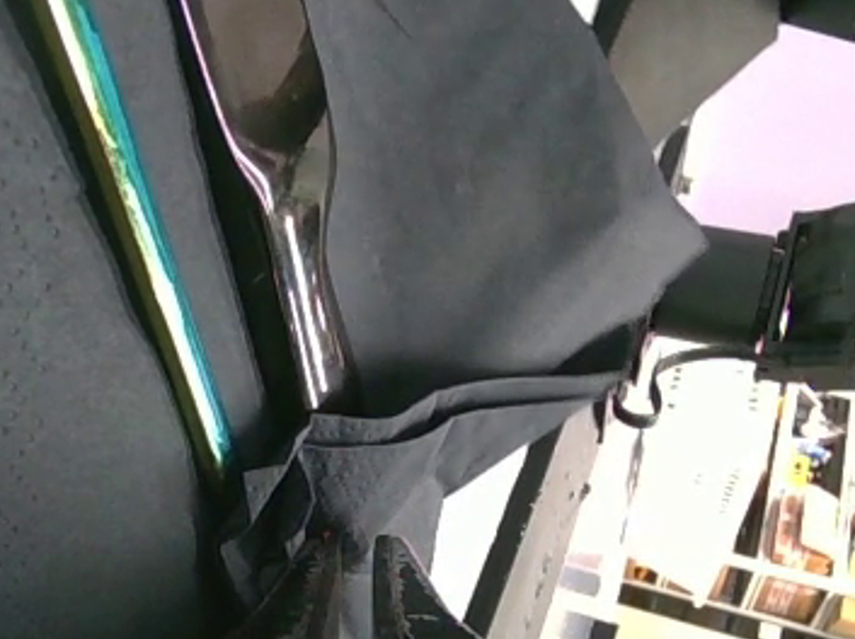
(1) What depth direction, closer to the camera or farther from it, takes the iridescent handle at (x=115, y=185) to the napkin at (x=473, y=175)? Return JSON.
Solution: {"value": "farther"}
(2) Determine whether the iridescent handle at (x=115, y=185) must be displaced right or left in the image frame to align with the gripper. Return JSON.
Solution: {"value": "right"}
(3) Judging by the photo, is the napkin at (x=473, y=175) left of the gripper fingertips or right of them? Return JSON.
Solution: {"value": "right"}
